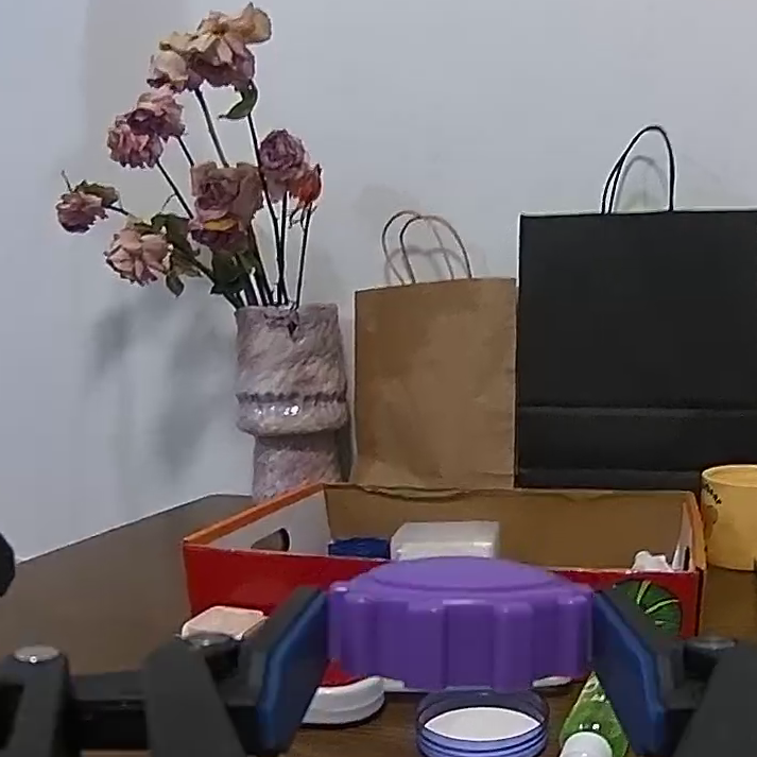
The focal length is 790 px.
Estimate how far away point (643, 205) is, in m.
0.86
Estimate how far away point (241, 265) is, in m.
0.87
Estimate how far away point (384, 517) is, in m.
0.69
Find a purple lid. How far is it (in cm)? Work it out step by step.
Location: (458, 622)
Edges: (326, 624), (593, 621)
Span in the image = sqrt((593 - 326)^2 + (624 - 621)^2) = 267 px
Physical span: about 4.4 cm
Depth = focal length * physical span / span in the image = 790 * 4.4 / 267 = 13.0 cm
